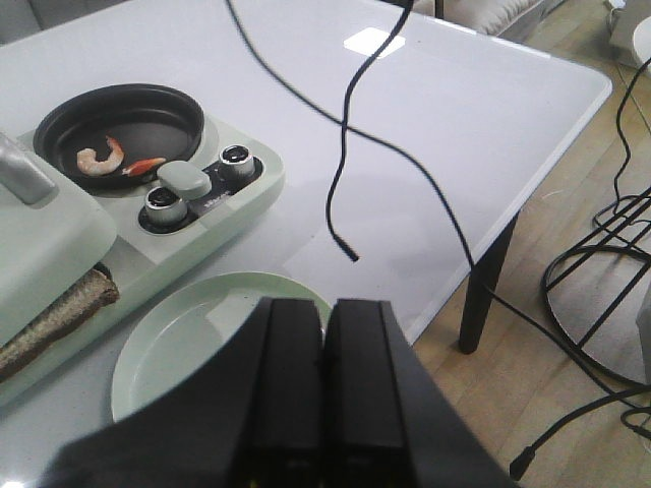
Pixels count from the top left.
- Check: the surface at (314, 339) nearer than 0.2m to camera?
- yes
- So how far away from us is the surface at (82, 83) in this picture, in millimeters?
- 721mm
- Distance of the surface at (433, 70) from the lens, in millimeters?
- 769mm
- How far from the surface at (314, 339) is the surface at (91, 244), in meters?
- 0.300m
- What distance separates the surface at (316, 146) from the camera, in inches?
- 24.5in
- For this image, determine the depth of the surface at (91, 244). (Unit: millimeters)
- 350mm
